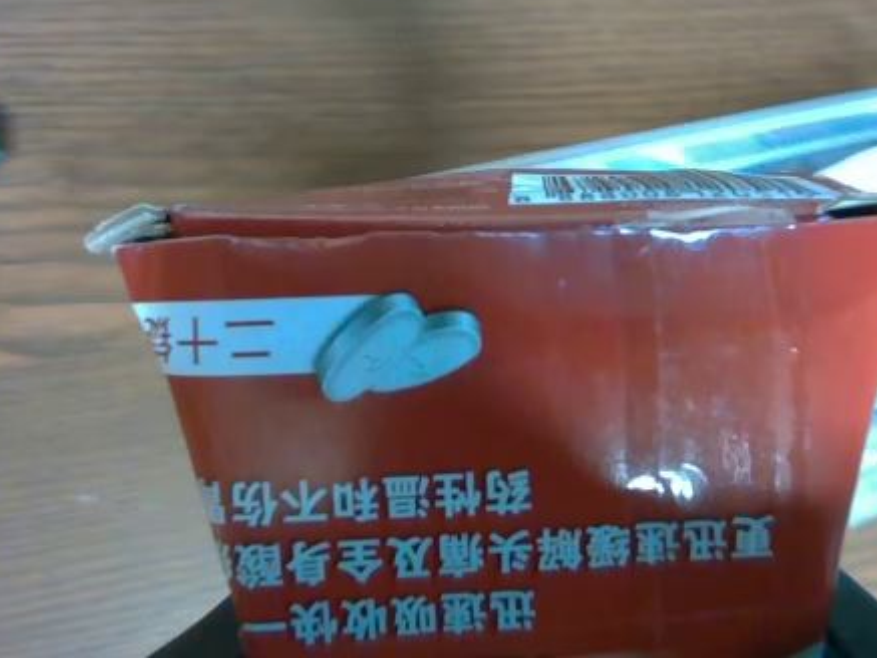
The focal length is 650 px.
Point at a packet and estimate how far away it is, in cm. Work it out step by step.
Location: (520, 370)
Edges: (179, 413), (869, 413)
Size in the image = 869 - 179 = 690 px
Actual size: about 6.1 cm
Depth = focal length * actual size / size in the image = 650 * 6.1 / 690 = 5.7 cm
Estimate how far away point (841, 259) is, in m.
0.057
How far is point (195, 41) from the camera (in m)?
0.277
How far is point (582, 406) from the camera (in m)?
0.057
